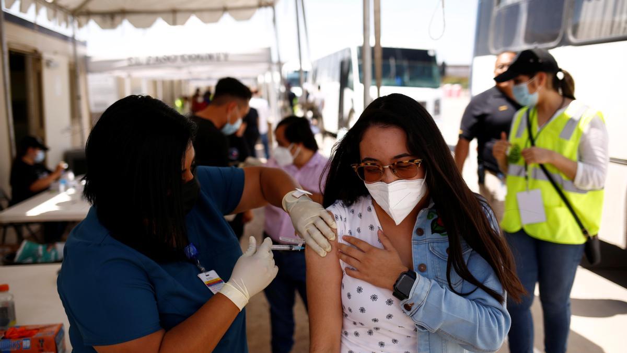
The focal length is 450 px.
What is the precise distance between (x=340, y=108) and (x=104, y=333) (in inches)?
478

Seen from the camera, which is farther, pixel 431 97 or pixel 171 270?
pixel 431 97

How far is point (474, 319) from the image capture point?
110cm

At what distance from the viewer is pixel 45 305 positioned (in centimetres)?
202

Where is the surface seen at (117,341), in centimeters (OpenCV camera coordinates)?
(-44, 37, 102)

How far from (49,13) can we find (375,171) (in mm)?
5992

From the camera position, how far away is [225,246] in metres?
1.48

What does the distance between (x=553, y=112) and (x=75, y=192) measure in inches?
172

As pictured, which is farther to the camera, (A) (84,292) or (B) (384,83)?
(B) (384,83)

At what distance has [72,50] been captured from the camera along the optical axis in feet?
30.4

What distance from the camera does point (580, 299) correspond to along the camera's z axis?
11.6 feet

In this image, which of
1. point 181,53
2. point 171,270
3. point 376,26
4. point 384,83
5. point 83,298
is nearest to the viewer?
point 83,298

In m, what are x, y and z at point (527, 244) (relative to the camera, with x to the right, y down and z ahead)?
(1.07, 0.34, 2.26)

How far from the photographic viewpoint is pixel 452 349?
1202 millimetres

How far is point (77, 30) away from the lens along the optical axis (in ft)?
24.0

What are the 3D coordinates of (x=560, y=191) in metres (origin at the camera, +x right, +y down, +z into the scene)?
(1.20, 0.07, 2.20)

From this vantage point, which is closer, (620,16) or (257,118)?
(620,16)

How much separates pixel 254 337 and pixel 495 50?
3.71 meters

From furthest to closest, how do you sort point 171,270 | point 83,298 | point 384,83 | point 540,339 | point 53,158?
point 384,83 > point 53,158 > point 540,339 > point 171,270 > point 83,298

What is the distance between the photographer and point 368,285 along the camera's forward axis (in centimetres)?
122

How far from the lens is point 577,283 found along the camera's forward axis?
381 cm

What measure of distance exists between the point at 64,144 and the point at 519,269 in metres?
9.03

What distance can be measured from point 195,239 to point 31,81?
314 inches
